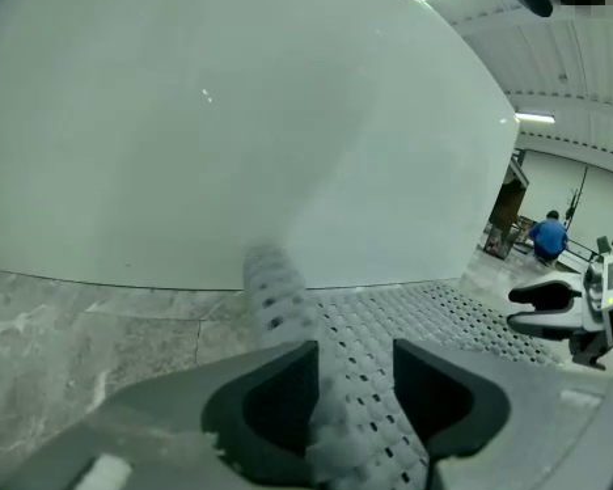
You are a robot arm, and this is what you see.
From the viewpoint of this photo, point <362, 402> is 0.164 metres away.
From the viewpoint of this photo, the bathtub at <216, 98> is 0.195 metres away.
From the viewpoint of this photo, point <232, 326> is 0.243 metres away.
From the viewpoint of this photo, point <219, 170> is 0.232 metres away.
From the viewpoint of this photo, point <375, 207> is 0.317 metres away.
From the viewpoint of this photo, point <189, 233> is 0.252 metres away.
